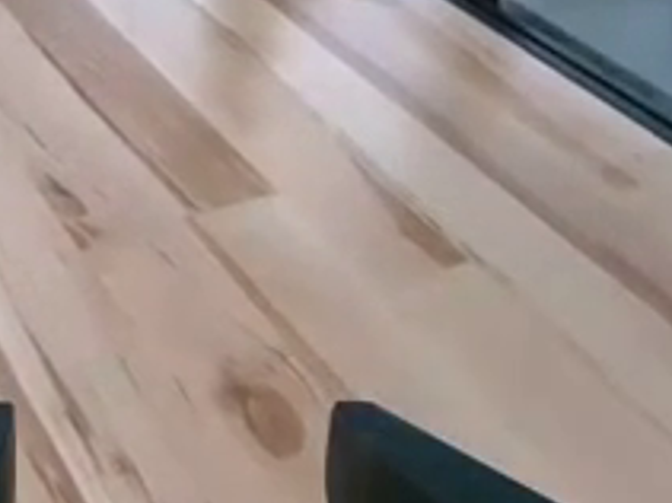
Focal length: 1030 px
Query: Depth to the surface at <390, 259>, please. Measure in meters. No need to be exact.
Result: 0.40
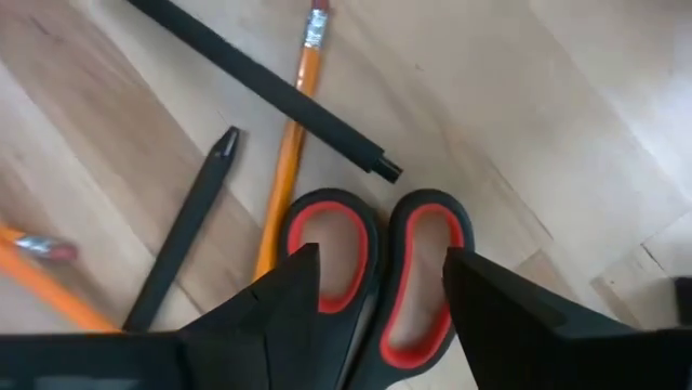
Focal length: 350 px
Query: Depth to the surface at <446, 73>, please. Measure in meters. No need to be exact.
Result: 0.13
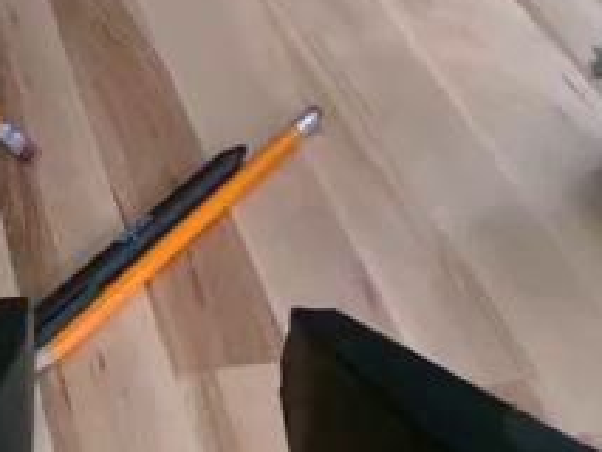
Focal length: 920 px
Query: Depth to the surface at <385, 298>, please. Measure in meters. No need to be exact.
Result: 0.35
